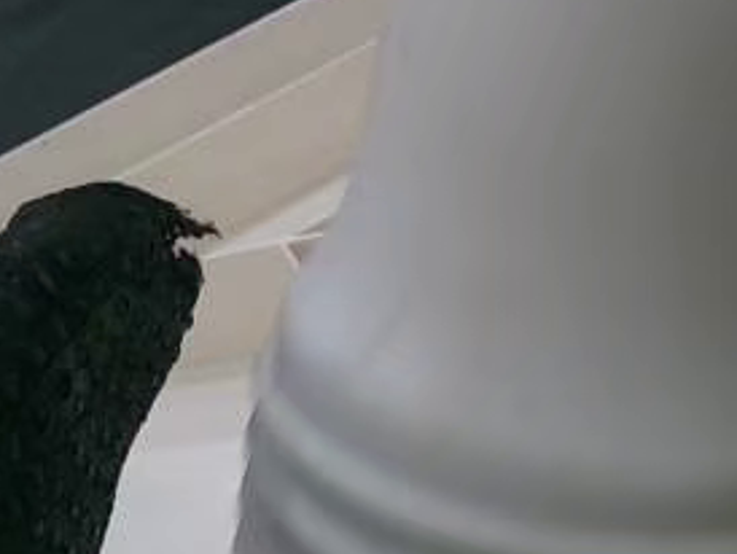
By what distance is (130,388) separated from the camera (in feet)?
0.29

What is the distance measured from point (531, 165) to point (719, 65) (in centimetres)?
1.4

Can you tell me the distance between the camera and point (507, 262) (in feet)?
0.26

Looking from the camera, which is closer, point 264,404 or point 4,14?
point 264,404

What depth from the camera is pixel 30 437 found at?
0.241ft

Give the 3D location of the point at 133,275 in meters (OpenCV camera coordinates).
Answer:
(-0.019, 0.000, 0.091)

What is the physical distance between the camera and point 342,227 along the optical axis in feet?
0.28

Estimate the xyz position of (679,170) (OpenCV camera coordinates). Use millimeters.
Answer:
(21, -7, 74)

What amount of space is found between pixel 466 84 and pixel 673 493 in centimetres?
3.2

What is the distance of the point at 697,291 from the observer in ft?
0.25

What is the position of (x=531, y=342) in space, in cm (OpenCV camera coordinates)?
(1.2, 0.5, 7.8)

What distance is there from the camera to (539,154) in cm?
7.5

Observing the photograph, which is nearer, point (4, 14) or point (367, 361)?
point (367, 361)

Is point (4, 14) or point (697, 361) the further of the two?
point (4, 14)

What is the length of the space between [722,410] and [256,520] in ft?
0.12

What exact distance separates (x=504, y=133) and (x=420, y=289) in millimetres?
13

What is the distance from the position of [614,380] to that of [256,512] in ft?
0.11

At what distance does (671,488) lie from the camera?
77mm

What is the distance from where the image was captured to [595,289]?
0.253 ft

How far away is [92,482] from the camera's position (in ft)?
0.28
